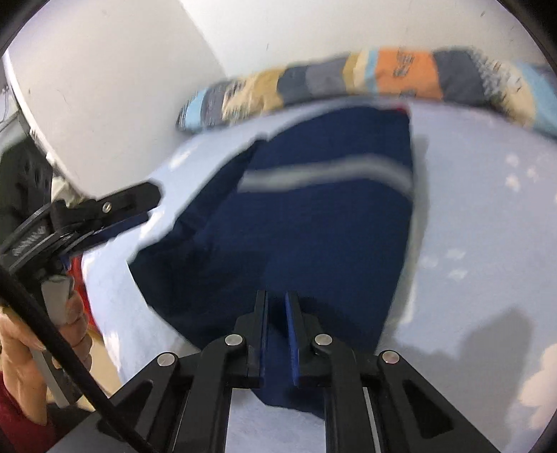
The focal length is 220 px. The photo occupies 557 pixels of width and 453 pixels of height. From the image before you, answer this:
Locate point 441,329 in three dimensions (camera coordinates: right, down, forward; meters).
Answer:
(0.125, 0.075, 0.121)

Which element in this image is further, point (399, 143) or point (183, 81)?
point (183, 81)

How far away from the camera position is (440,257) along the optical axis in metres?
0.160

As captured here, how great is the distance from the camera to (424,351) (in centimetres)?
11.7

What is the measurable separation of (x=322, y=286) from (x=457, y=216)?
17.1cm

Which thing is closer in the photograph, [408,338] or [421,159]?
[408,338]

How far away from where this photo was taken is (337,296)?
12.7 cm

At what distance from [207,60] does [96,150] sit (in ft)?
2.755

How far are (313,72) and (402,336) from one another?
0.680m

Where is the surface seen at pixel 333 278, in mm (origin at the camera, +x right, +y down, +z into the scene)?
(35, 32, 135)

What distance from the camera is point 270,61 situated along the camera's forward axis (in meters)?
0.996

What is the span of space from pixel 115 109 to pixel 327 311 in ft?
3.735

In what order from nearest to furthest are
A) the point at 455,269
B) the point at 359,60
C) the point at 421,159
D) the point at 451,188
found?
the point at 455,269 < the point at 451,188 < the point at 421,159 < the point at 359,60

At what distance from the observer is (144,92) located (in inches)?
31.41

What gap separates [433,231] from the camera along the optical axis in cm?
18.0

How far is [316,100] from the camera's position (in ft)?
1.838

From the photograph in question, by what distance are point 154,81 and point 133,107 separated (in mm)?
191

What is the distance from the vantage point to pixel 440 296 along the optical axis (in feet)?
0.455

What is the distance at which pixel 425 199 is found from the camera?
209 mm

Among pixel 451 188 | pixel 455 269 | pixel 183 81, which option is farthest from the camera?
pixel 183 81

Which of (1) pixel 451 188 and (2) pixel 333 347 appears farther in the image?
(1) pixel 451 188

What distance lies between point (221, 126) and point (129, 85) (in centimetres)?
56.5

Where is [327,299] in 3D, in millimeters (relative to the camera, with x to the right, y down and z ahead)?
(30, 44, 127)
